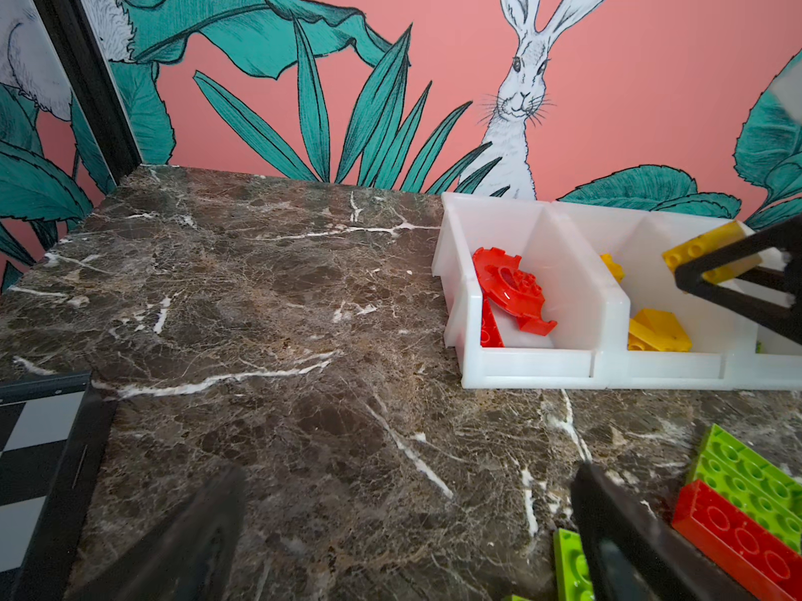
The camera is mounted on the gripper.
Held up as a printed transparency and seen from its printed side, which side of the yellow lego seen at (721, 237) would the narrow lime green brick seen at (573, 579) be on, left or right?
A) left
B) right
A
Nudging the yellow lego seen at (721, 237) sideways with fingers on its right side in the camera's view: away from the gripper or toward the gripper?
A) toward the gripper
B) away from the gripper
A
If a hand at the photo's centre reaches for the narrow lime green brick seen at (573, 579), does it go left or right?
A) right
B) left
A
